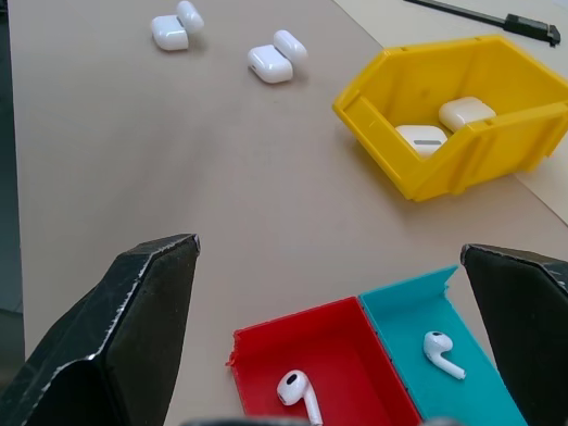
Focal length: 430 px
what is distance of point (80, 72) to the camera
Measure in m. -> 0.405 m
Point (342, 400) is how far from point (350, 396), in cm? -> 0.5 cm
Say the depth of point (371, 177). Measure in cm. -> 34.6 cm
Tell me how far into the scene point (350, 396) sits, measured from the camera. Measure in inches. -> 8.9 in
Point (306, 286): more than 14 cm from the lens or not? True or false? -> true
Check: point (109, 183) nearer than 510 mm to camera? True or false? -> true
